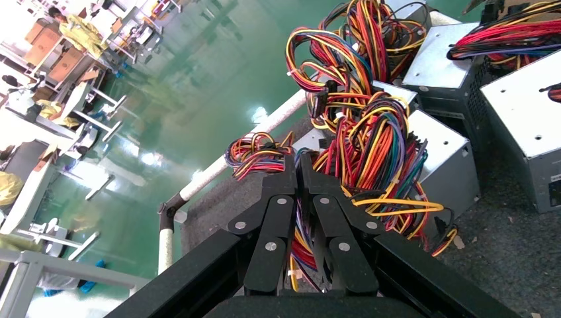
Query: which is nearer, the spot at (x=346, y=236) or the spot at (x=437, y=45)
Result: spot at (x=346, y=236)
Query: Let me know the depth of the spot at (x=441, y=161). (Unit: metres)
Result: 0.244
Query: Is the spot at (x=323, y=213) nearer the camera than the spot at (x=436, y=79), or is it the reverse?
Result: spot at (x=323, y=213)
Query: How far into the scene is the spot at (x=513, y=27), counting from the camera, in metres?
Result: 0.255
